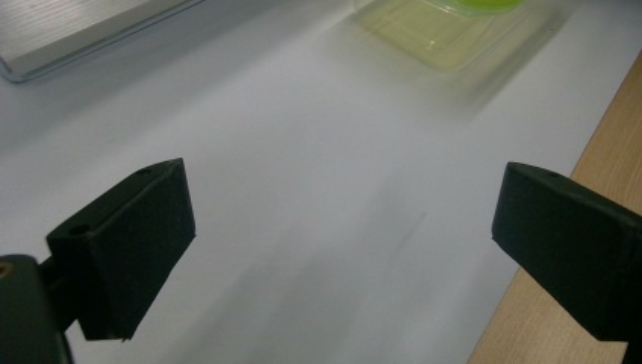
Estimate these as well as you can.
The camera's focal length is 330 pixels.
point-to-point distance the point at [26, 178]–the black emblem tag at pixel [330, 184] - black emblem tag not found
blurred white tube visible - no
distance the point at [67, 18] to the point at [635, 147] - 0.338 metres
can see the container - yes
